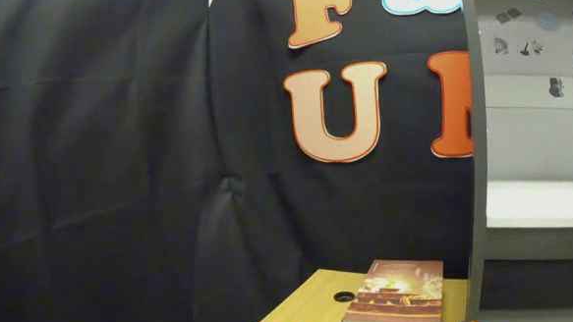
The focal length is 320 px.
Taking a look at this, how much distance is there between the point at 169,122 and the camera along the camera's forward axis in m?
0.92

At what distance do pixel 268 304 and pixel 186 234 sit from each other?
1.401 ft

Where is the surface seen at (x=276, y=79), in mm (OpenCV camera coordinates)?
(-42, -289, 961)

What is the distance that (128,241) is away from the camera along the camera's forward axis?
0.77 meters

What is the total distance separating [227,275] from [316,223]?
36.1 centimetres

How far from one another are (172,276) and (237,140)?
51.8 cm

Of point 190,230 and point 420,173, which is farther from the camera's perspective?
point 190,230

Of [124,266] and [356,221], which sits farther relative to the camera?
[356,221]

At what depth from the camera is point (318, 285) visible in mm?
815

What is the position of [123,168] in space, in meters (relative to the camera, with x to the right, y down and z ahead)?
(-0.462, 0.010, 0.790)

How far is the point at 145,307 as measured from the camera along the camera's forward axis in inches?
29.94

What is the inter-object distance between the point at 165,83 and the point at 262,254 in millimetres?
708

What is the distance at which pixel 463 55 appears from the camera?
0.63 metres

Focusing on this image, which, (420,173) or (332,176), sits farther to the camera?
(332,176)

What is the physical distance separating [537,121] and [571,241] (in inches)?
12.11

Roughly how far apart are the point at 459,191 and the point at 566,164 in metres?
0.29

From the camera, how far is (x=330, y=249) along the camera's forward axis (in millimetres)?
979

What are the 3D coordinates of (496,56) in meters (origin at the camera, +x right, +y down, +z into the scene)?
(0.416, -0.268, 0.517)

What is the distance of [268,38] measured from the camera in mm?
963

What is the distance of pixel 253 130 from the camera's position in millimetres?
1013

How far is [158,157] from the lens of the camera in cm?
87.8
